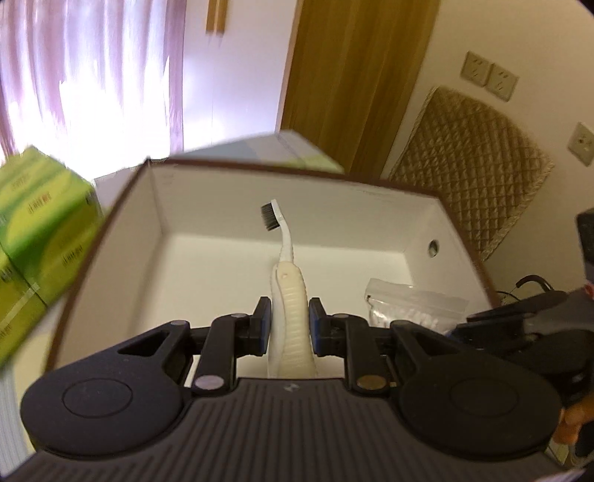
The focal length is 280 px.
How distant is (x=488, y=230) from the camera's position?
63.0cm

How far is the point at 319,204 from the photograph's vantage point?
309 millimetres

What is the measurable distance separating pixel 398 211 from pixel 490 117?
21.68 inches

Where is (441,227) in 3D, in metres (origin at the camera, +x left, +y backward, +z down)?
(-0.173, -0.286, -0.010)

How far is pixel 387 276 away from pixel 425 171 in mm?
561

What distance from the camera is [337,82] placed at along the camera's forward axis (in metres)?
0.577

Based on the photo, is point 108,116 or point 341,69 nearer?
point 341,69

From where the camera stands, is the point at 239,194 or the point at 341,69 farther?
the point at 341,69

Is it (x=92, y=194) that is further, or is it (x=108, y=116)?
(x=108, y=116)

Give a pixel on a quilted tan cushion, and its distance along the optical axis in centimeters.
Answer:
[472,163], 63.4 centimeters

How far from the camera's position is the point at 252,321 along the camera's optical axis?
4.19 inches

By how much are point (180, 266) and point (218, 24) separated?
0.726 meters

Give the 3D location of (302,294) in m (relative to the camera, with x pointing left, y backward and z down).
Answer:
(-0.006, -0.145, 0.031)

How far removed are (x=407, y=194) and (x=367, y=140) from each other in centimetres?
58.0

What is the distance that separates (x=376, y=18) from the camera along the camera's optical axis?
48.5 centimetres

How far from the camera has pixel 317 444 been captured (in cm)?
4.1

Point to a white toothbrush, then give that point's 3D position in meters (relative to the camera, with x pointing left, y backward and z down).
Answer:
(288, 289), at (0.002, -0.147, 0.029)

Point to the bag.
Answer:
[412,308]

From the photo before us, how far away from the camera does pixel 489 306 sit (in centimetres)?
19.8

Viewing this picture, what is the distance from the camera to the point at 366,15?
47.1cm
